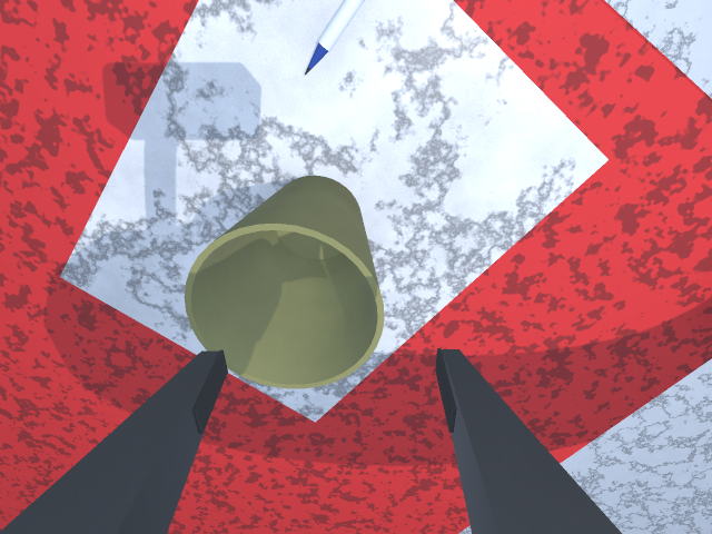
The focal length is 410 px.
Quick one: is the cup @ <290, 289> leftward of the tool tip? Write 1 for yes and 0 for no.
1
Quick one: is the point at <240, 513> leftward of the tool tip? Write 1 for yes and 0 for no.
1
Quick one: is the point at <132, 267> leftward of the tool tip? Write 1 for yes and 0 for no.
1
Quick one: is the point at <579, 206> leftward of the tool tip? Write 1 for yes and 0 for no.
0
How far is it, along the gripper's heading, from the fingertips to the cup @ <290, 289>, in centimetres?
about 13.7 cm
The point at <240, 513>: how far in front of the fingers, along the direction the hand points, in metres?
about 0.187 m
